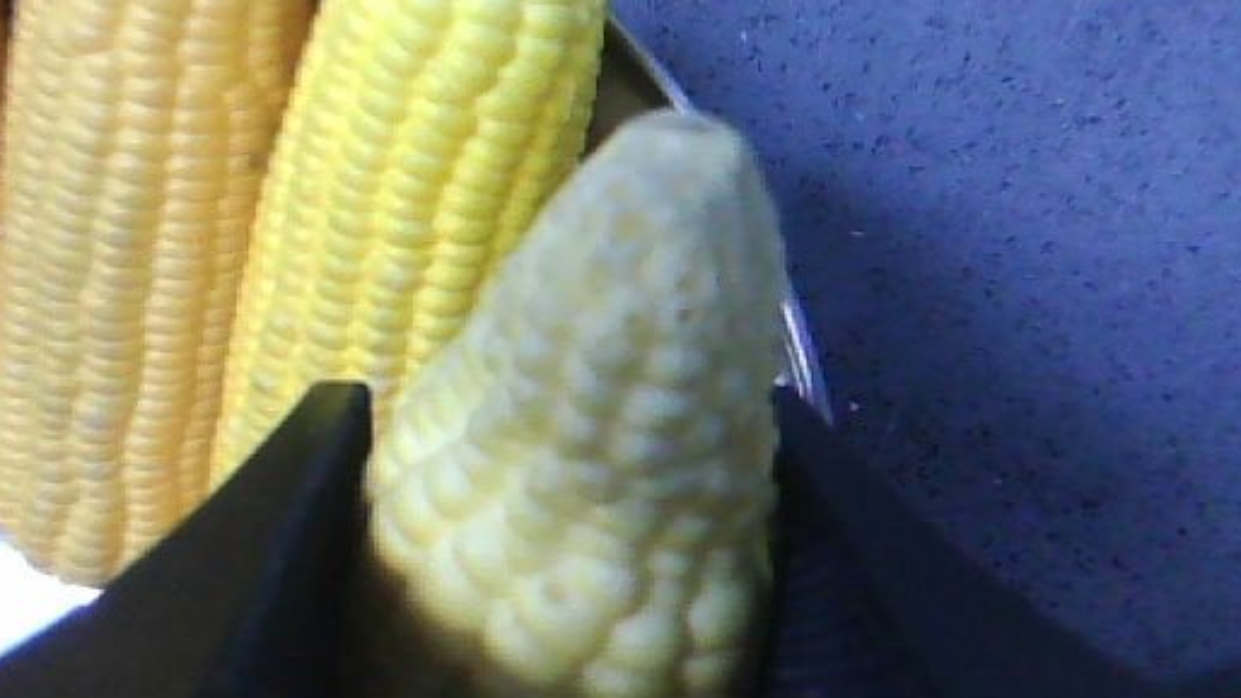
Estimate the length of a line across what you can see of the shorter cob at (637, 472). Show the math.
Real span: about 3.3 cm
Edges: (387, 434), (774, 493)
Span in pixels = sqrt((774 - 387)^2 + (493 - 434)^2) = 391 px
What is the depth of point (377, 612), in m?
0.10
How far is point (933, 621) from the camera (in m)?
0.08
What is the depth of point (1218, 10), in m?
0.34
